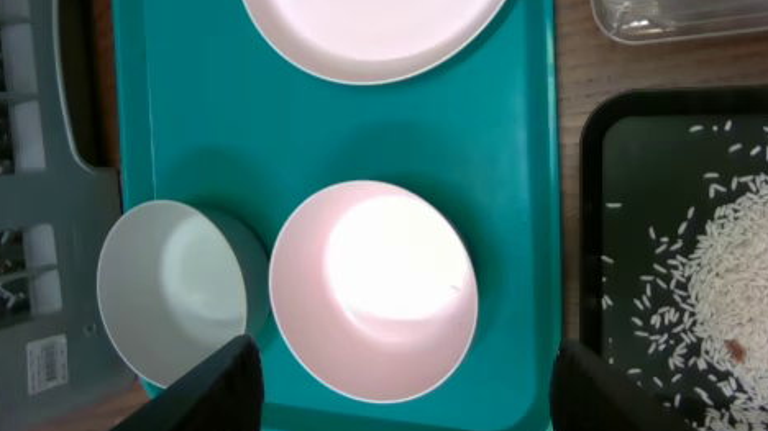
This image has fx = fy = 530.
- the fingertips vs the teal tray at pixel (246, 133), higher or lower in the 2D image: lower
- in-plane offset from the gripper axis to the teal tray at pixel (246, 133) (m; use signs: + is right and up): (-0.108, -0.056)
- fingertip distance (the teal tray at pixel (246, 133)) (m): 0.293
